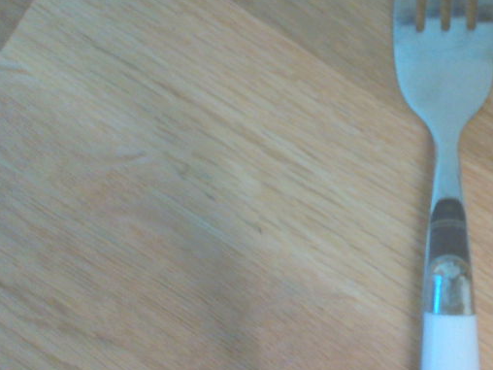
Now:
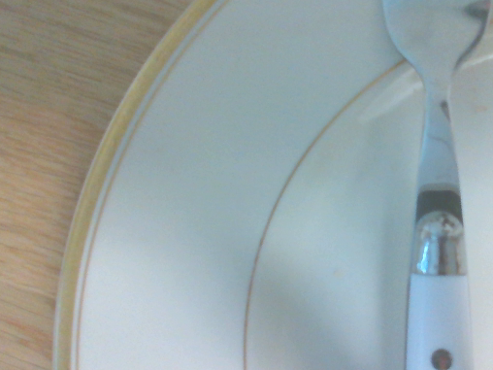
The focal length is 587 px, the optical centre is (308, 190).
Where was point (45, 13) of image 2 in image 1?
out of view
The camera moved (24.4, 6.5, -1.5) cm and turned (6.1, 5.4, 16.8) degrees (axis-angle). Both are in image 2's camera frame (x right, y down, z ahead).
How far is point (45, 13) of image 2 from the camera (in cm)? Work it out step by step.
Same point in image 1: out of view, so can't triangulate
Depth ~ 17.3 cm
